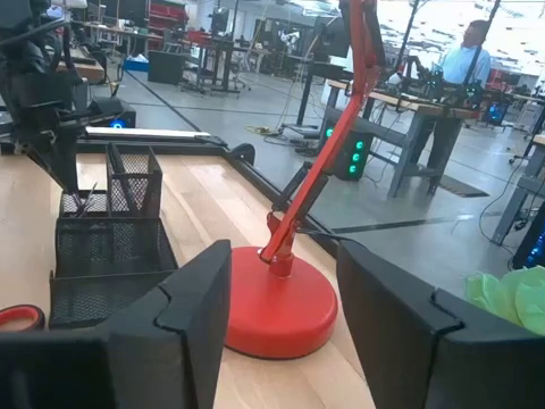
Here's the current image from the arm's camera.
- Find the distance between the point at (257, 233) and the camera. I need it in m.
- 0.530 m
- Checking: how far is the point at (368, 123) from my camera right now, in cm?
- 345.9 cm
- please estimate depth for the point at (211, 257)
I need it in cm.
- 8.9 cm
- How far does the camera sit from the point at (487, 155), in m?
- 4.920 m
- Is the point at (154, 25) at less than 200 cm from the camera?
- No
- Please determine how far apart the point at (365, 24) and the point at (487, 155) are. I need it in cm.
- 533.7 cm
